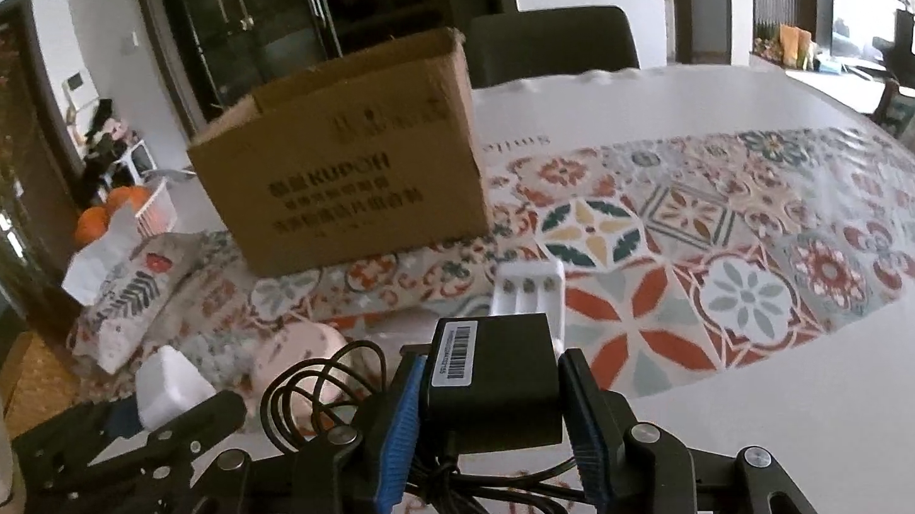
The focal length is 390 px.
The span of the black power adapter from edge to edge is 1.5 in.
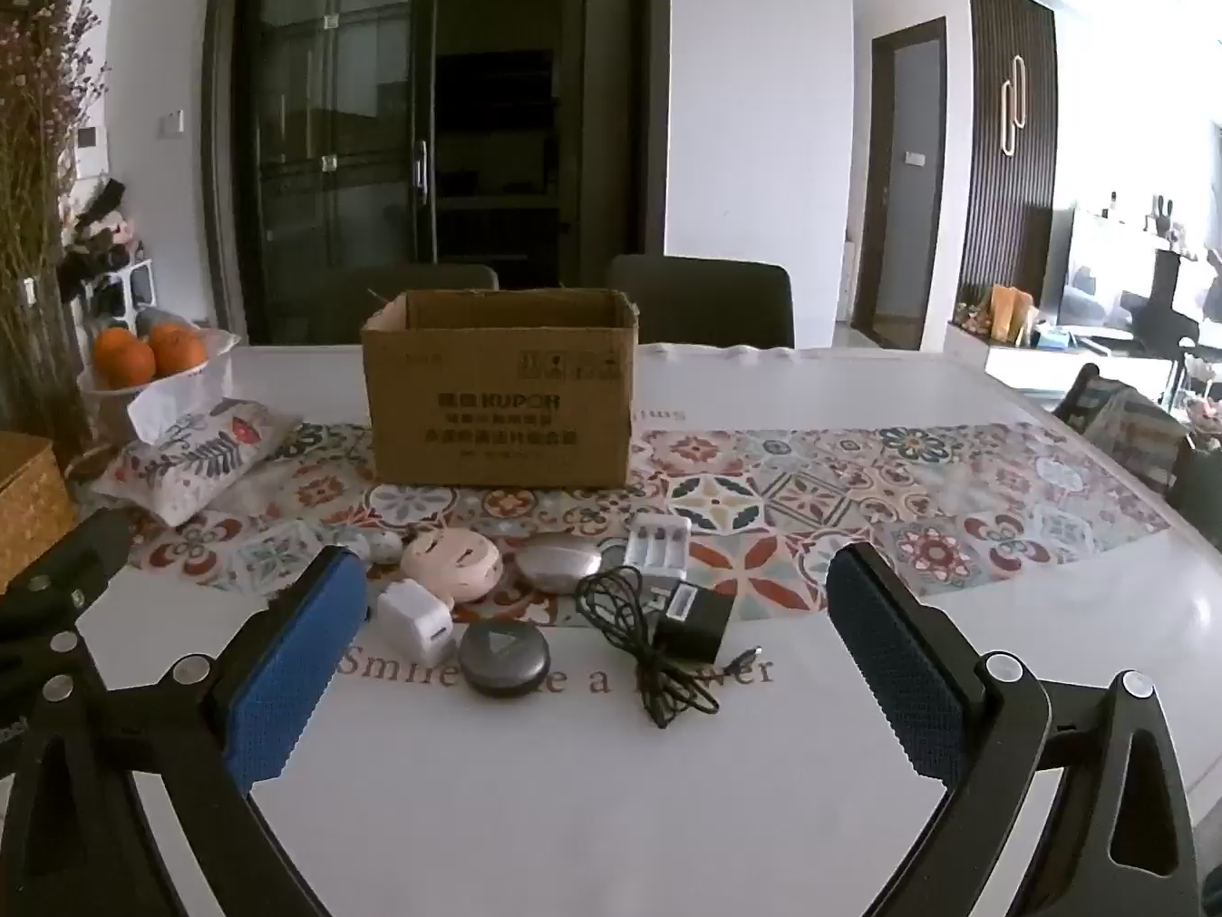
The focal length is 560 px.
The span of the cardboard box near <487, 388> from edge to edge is 8.7 in.
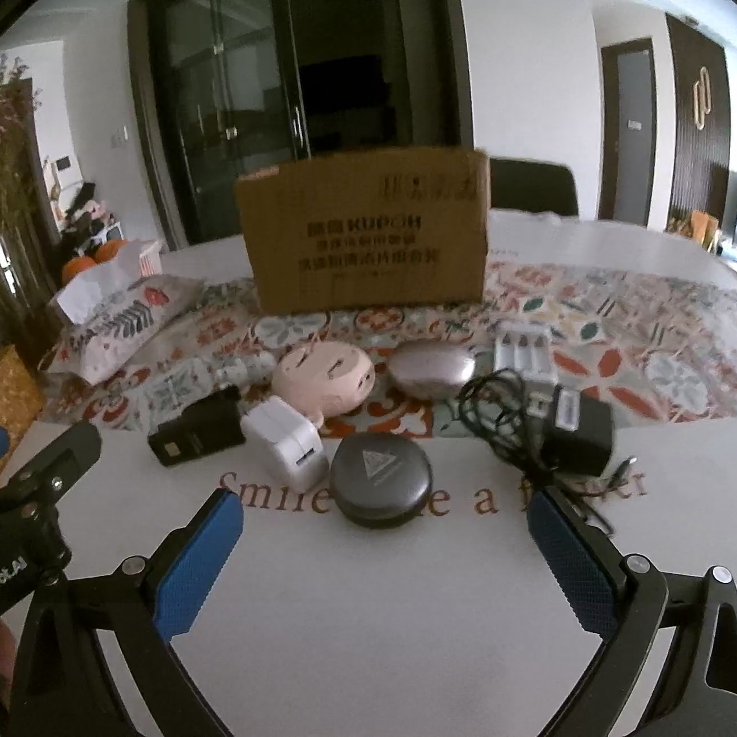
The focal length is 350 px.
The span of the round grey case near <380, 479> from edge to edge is 2.0 in.
